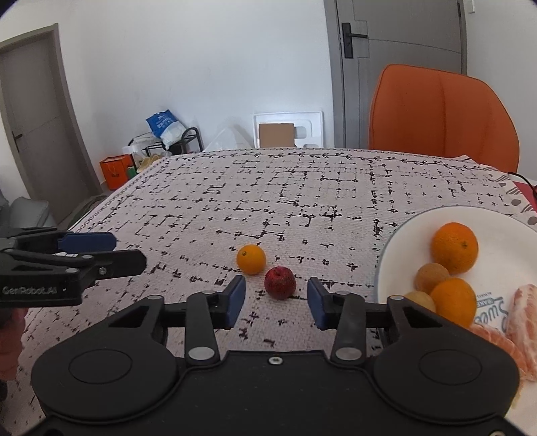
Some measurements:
the small red fruit near (280, 282)_width:
24 mm
width of the small orange near (251, 259):
25 mm
point-to-point distance the white plate near (402, 234)–the small orange near (251, 259):
121 mm
